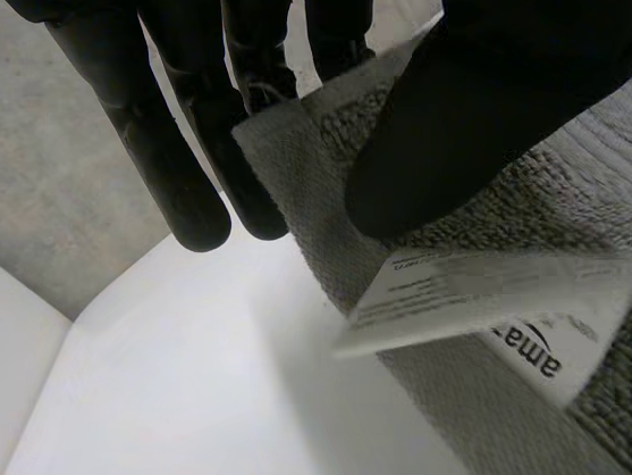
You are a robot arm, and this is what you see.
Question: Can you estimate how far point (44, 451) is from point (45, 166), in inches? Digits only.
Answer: 12.4

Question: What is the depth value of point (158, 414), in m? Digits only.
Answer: 0.256

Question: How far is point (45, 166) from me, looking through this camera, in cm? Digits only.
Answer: 49.6

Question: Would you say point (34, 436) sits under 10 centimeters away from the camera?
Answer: No

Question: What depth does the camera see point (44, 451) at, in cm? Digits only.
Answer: 30.9

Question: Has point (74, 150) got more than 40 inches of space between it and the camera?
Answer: No

